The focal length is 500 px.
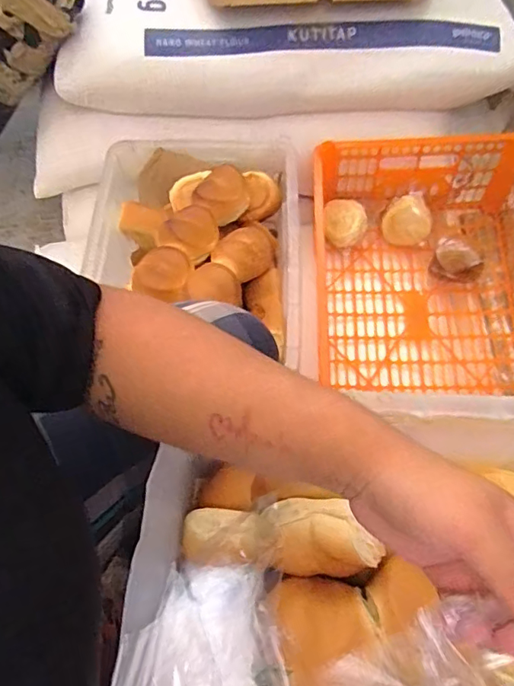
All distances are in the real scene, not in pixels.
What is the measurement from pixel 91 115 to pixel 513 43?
25.26 inches

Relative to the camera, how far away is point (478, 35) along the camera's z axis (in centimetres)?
75.7

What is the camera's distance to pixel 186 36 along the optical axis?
76.1cm

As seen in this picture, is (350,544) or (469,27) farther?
(469,27)

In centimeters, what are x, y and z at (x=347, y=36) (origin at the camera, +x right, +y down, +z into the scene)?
(13.4, -44.4, 78.3)

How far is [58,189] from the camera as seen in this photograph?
34.90 inches

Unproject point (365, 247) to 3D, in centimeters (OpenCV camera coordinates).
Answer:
(18.3, -15.5, 86.4)

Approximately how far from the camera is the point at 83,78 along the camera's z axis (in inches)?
29.44

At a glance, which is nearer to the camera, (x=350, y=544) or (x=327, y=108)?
(x=350, y=544)

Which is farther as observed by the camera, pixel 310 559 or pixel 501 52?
pixel 501 52

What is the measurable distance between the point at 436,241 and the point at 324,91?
11.41 inches

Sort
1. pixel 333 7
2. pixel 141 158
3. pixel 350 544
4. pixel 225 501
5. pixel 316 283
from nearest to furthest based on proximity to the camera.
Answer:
pixel 350 544 < pixel 225 501 < pixel 316 283 < pixel 333 7 < pixel 141 158

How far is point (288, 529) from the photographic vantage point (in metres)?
0.334

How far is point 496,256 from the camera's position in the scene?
840 millimetres

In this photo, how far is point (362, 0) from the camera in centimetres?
73.9

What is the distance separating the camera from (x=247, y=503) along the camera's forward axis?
40.0cm

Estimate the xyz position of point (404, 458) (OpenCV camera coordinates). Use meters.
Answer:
(0.068, 0.055, 0.226)

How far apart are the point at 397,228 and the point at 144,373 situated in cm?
64.6

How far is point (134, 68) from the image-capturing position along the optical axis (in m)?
0.753

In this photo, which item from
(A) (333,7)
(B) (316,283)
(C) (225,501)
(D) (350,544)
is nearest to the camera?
(D) (350,544)

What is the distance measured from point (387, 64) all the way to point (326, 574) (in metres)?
0.714

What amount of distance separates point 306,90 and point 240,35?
121 millimetres

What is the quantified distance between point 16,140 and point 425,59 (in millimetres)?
848
